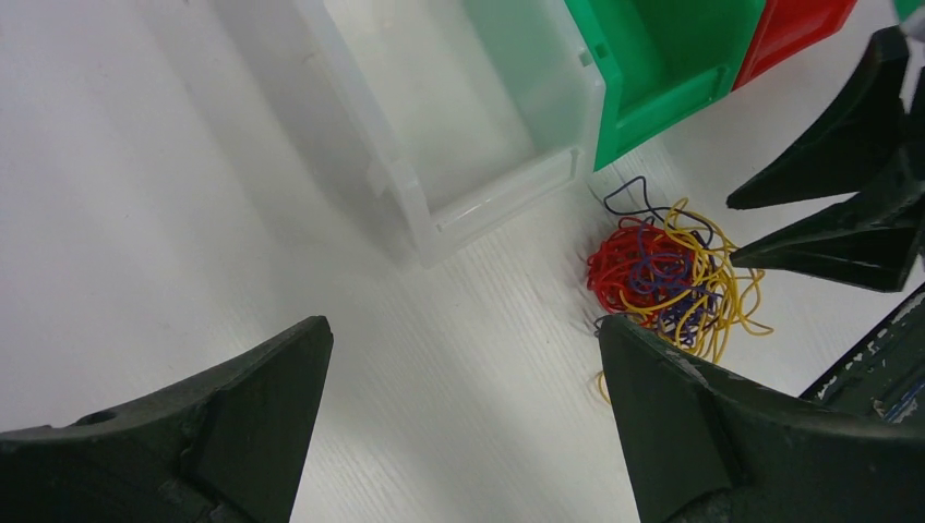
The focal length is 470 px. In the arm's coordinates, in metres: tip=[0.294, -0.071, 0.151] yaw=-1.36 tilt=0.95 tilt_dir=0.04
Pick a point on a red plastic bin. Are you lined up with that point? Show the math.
Red plastic bin: at (801, 22)
Spot straight below the gripper: (412, 304)
Offset right in the picture ≈ 0.261 m
Offset up in the picture ≈ 0.192 m
Picture right, in the arm's axes = (cos(yaw), sin(yaw)) = (cos(-1.36), sin(-1.36)) = (0.209, -0.978)
Picture up, in the arm's axes = (-sin(yaw), cos(yaw)) = (0.978, 0.209)
Move = offset right × picture right + offset up × picture up = 0.261 × (0.209, -0.978) + 0.192 × (0.978, 0.209) = (0.242, -0.215) m
Target = tip + move = (0.294, -0.071) + (0.242, -0.215) = (0.536, -0.286) m
Length of the move = √(0.242² + (-0.215)²) = 0.324 m
Lined up (within 0.02 m)? 0.324 ≥ 0.02, so no
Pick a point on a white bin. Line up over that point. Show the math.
White bin: at (467, 78)
Spot straight below the gripper: (412, 304)
Offset right in the picture ≈ 0.034 m
Offset up in the picture ≈ 0.143 m
Picture right, in the arm's axes = (cos(yaw), sin(yaw)) = (cos(-1.36), sin(-1.36)) = (0.209, -0.978)
Picture up, in the arm's axes = (-sin(yaw), cos(yaw)) = (0.978, 0.209)
Move = offset right × picture right + offset up × picture up = 0.034 × (0.209, -0.978) + 0.143 × (0.978, 0.209) = (0.147, -0.003) m
Target = tip + move = (0.294, -0.071) + (0.147, -0.003) = (0.441, -0.074) m
Length of the move = √(0.147² + (-0.003)²) = 0.147 m
Lined up before the move (within 0.02 m)? 0.147 ≥ 0.02, so no
